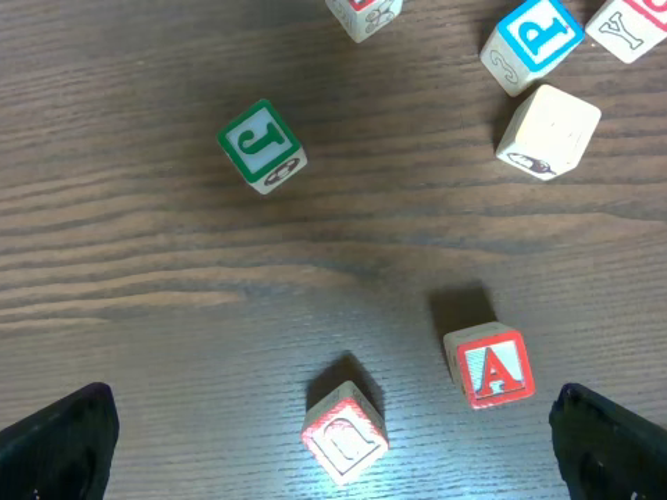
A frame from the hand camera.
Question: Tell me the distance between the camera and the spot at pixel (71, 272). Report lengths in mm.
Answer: around 239mm

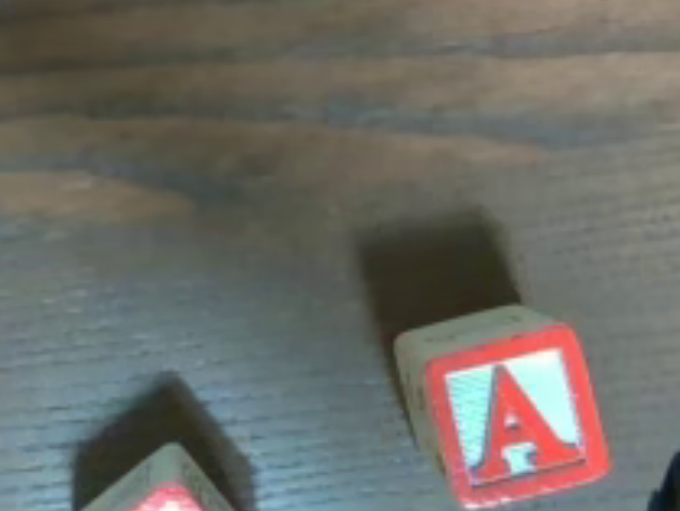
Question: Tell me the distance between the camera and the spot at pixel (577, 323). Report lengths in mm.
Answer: around 246mm

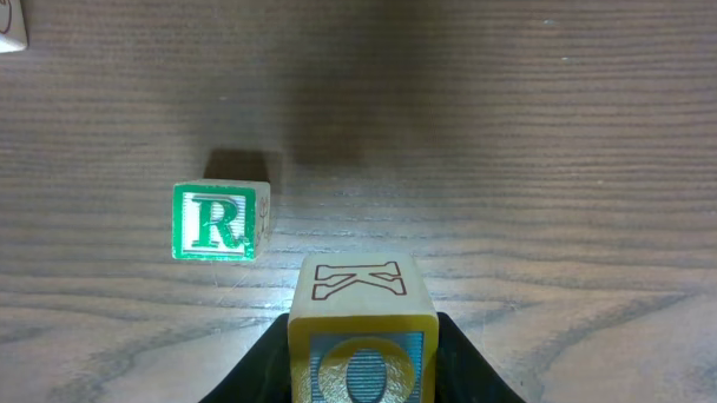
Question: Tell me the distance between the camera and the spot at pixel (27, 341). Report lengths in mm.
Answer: around 168mm

